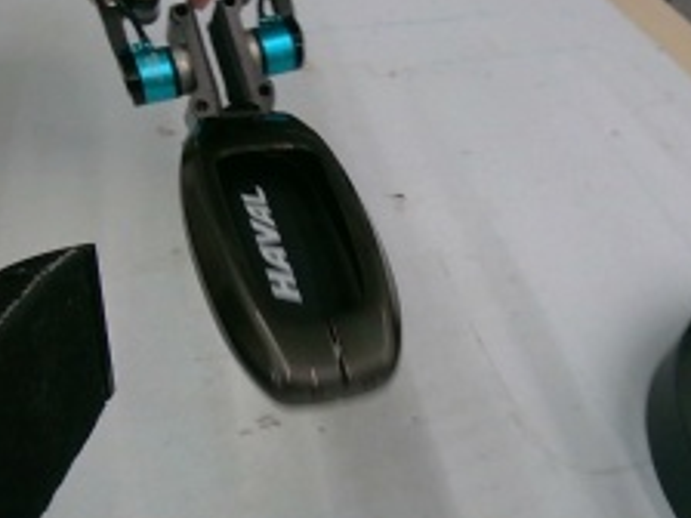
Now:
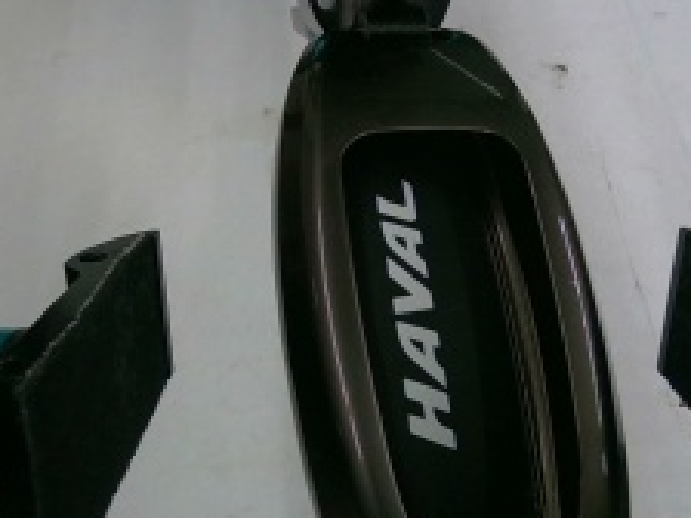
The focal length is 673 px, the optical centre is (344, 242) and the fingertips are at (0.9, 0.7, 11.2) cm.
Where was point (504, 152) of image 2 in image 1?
[312, 165]
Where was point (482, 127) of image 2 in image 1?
[296, 145]
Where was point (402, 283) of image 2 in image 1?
[261, 229]
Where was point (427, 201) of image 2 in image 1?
[272, 196]
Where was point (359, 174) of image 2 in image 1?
[229, 182]
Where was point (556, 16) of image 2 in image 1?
[392, 161]
